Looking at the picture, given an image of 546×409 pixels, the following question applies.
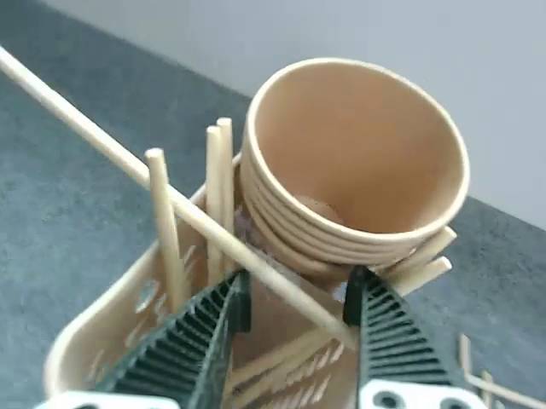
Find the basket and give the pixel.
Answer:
(90, 346)

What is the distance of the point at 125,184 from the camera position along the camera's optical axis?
1.107ft

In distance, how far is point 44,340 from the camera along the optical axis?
9.91 inches

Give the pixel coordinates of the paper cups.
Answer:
(357, 170)

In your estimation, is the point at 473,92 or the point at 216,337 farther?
the point at 473,92

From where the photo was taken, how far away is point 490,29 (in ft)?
0.94

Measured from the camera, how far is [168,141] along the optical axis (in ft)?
1.24

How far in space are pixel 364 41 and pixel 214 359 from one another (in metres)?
0.32

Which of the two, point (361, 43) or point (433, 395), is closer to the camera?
point (433, 395)

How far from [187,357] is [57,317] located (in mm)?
219

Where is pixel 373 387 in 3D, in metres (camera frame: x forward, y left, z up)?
(0.076, -0.018, -0.036)

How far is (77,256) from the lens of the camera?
28.9 centimetres

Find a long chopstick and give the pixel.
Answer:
[171,197]

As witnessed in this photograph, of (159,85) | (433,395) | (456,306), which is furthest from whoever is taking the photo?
(159,85)

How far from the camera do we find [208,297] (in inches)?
4.35

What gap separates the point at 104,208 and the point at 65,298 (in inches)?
3.17

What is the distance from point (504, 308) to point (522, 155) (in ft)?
0.44

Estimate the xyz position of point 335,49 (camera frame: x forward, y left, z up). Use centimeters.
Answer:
(35.9, -5.1, 14.4)

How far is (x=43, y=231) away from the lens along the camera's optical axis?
298 millimetres

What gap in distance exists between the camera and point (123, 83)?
424 mm
